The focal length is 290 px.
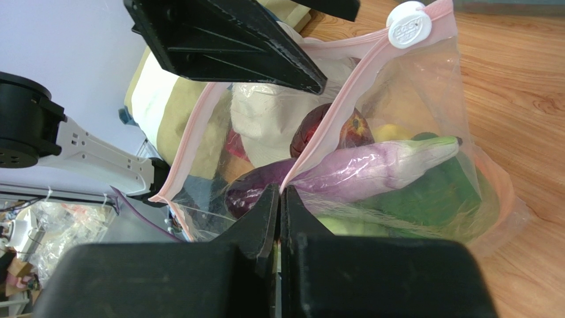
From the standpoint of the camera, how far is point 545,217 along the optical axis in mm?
300

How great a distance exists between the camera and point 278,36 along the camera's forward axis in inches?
5.02

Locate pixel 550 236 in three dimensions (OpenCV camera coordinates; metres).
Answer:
(0.284, 0.082, 0.295)

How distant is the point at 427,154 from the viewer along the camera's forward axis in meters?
0.140

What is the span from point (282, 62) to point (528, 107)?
1.129 feet

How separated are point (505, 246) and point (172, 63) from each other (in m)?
0.381

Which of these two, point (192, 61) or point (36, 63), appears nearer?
point (192, 61)

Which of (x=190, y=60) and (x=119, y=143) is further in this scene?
(x=119, y=143)

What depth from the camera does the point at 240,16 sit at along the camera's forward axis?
121 millimetres

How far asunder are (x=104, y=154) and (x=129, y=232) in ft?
1.521

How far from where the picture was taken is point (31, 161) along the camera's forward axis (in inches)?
12.93

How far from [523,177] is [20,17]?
0.901 metres

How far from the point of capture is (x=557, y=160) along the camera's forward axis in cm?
30.5

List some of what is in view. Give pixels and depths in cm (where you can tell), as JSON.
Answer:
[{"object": "purple eggplant", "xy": [361, 169]}, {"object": "white slider", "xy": [409, 15], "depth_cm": 12.1}]

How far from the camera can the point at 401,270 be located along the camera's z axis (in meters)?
0.032

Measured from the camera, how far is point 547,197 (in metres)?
0.303

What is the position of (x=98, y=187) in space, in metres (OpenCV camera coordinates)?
(-0.536, 0.086, 0.840)

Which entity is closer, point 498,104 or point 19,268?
point 498,104
